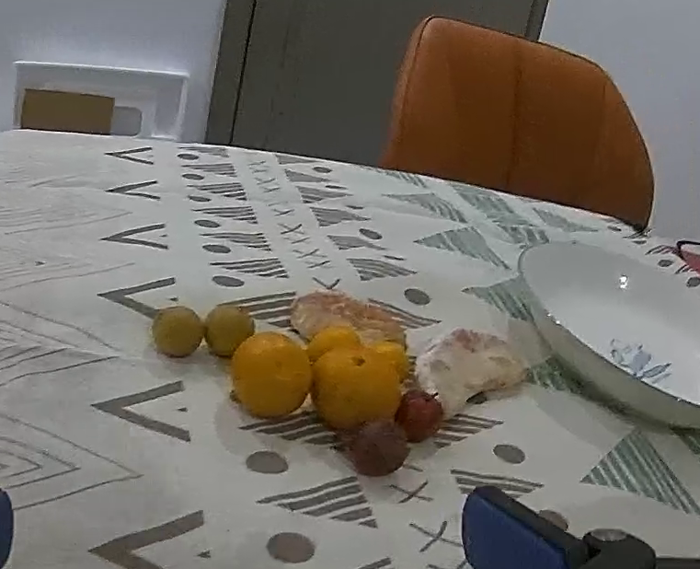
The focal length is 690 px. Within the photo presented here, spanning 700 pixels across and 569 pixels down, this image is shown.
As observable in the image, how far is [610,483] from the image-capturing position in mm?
330

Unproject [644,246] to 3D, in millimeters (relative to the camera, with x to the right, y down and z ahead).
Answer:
(312, -43, 676)

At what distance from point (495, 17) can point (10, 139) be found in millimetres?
1607

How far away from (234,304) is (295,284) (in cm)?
4.7

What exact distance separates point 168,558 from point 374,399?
0.12m

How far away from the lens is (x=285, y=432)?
30.6 cm

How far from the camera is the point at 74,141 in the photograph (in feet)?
1.89

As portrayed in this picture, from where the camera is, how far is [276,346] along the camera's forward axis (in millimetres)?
306

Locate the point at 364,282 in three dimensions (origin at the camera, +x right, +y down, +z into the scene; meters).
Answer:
(0.009, -0.002, 0.436)

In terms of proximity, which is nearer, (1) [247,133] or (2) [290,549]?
(2) [290,549]

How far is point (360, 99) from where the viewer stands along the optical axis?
1867 mm

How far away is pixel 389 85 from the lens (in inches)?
73.29

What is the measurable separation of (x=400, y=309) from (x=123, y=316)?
0.17 meters

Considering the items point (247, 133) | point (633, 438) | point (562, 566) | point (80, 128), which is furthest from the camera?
point (247, 133)

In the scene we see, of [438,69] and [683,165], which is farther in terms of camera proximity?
[683,165]

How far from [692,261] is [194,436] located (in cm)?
66.6

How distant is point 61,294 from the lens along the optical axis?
347mm

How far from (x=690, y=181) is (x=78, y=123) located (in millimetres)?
1485

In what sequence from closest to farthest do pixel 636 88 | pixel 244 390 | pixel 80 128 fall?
pixel 244 390
pixel 636 88
pixel 80 128

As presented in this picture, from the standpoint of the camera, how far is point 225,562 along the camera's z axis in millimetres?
231

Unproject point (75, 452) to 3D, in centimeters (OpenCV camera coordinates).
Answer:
(-11.0, 6.8, 25.5)

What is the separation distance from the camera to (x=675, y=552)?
29.3 centimetres

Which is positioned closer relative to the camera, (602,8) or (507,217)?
(507,217)
